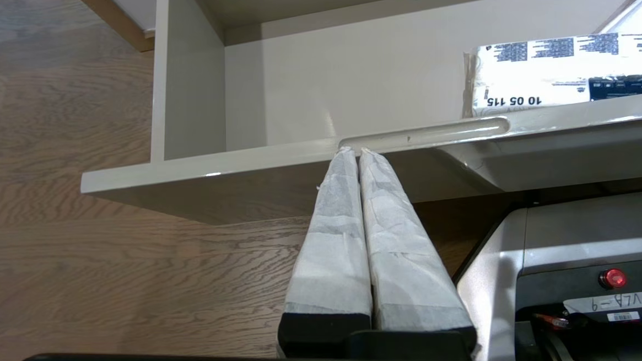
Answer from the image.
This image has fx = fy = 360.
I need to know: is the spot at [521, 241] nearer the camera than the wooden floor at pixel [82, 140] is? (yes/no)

Yes.

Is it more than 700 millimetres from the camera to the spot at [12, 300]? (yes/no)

Yes.

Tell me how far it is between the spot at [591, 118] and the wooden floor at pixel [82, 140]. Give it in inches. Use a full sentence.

Measured in 3D, the distance from the spot at [591, 118] to the wooden floor at pixel [82, 140] is 48.8 inches.

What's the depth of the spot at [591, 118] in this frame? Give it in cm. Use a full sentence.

In camera coordinates, the spot at [591, 118] has a depth of 25.5 centimetres.

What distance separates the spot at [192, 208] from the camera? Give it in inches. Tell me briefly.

The spot at [192, 208] is at a depth of 15.9 inches.

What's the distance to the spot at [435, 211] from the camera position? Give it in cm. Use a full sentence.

The distance from the camera to the spot at [435, 211] is 81.6 centimetres.

